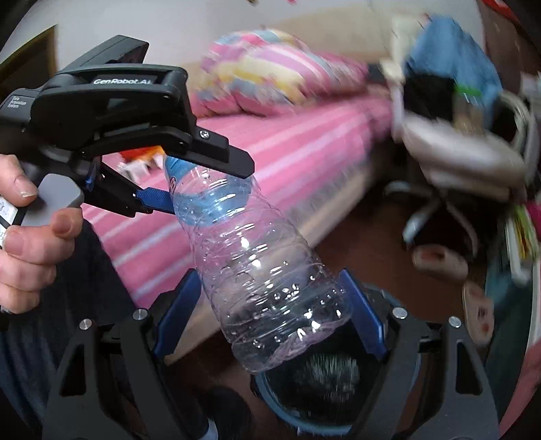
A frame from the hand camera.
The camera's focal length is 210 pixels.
Out of the point at x=373, y=174 and the point at x=166, y=119, which is closer in? Answer: point at x=166, y=119
Out of the point at x=160, y=152 and the point at x=322, y=204, which is closer in? Answer: point at x=160, y=152
Out of the point at x=399, y=222 and the point at x=388, y=289, which is closer in? Answer: point at x=388, y=289
How far from the point at x=388, y=289 is the point at x=166, y=119? Give it in centimetres. Digits only. Answer: 76.2
